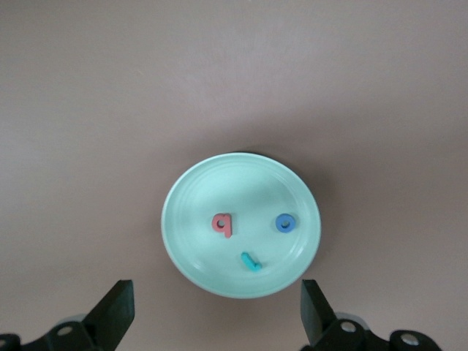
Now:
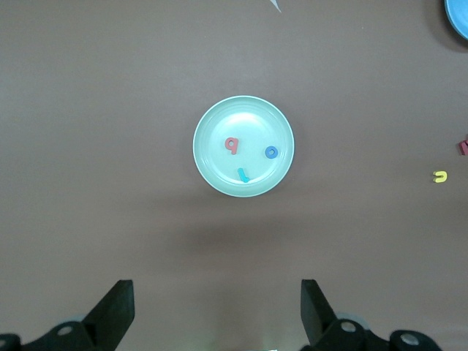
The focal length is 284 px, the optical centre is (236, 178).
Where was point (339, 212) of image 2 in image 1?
[409, 287]
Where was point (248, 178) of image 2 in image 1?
[258, 265]
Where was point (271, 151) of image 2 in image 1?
[285, 222]
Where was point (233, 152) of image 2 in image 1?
[227, 234]
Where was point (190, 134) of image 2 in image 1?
[160, 217]
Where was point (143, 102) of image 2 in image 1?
[83, 186]
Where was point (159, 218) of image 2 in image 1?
[149, 328]
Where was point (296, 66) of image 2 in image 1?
[301, 82]
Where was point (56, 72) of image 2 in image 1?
out of view
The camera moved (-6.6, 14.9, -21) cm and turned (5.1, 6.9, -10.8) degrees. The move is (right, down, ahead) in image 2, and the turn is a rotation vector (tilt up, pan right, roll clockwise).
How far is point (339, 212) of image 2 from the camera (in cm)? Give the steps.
In image 1: (409, 287)
Lens distortion: small
Corrected for the turn = (409, 287) rotated by (-5.1, -6.9, 10.8) degrees = (347, 337)
Parallax in y = 337 - 212 = 125 px
Pixels from centre = 337 - 178 = 159 px
Depth = (focal length · move down - pixels from centre · move ahead) / parallax = (284 · 14.9 - 159 · (-21)) / 125 = (4231.6 - (-3339)) / 125 = 7570.6 / 125 = 60.6 cm
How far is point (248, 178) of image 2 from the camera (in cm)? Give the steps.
In image 1: (258, 265)
Lens distortion: small
Corrected for the turn = (258, 265) rotated by (-5.1, -6.9, 10.8) degrees = (204, 293)
Parallax in y = 293 - 178 = 115 px
Pixels from centre = 293 - 178 = 115 px
Depth = (focal length · move down - pixels from centre · move ahead) / parallax = (284 · 14.9 - 115 · (-21)) / 115 = (4231.6 - (-2415)) / 115 = 6646.6 / 115 = 57.8 cm
